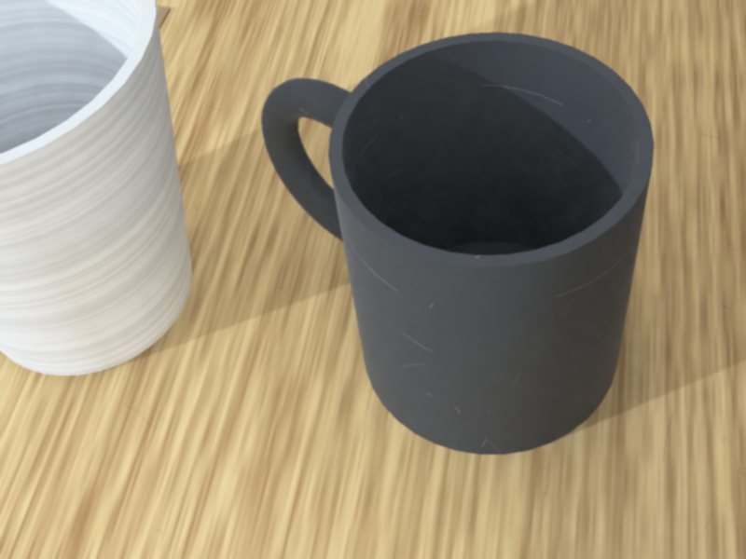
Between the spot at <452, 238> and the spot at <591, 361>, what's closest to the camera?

The spot at <591, 361>

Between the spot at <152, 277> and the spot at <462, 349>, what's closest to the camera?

The spot at <462, 349>

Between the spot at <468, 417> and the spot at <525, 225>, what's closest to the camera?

The spot at <468, 417>

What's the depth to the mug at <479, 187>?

29.2 cm

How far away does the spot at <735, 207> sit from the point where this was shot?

31.6 cm

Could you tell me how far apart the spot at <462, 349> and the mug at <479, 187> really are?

7.0 cm

